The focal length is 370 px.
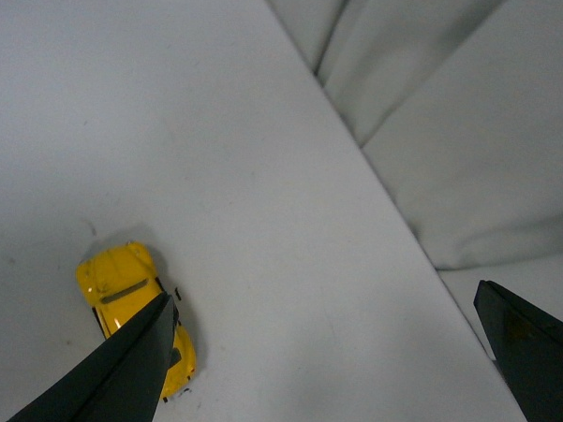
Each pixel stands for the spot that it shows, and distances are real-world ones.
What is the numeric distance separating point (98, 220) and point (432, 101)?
264 millimetres

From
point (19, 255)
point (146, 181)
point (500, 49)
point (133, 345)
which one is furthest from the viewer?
point (146, 181)

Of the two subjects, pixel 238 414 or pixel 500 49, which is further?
pixel 238 414

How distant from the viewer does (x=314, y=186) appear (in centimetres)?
36.4

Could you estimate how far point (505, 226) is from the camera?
263 mm

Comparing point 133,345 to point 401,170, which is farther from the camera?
point 401,170

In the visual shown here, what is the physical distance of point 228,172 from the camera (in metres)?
0.340

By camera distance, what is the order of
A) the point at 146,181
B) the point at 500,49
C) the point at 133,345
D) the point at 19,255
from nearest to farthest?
the point at 133,345
the point at 500,49
the point at 19,255
the point at 146,181

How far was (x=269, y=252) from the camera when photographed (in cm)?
32.1

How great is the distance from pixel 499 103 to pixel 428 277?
0.192 meters

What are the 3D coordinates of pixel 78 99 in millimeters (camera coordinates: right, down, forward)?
(-177, -97, 321)

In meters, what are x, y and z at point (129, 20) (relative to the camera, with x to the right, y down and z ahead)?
(-0.154, -0.194, 0.375)

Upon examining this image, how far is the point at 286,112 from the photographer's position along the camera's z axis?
1.284 ft

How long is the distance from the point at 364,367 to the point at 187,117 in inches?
10.70

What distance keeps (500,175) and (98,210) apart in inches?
11.44

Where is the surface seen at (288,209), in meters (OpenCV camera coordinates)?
(0.007, -0.002, 0.345)

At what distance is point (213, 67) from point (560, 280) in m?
0.346

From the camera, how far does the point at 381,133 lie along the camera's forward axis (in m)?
0.342

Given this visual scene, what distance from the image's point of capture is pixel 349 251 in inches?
13.68

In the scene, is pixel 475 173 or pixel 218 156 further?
pixel 218 156

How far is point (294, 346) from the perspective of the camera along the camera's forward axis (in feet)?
0.967

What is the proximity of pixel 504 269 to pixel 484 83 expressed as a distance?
134 mm

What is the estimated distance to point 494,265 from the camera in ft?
0.928
